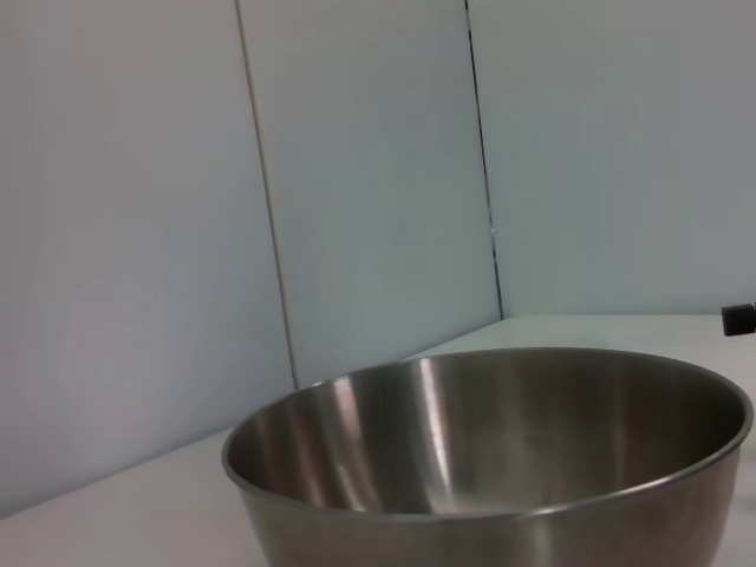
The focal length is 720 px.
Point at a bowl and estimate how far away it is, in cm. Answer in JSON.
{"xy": [517, 457], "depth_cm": 40.5}
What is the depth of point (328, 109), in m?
0.74
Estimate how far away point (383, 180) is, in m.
0.81
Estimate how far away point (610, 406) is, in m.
0.38
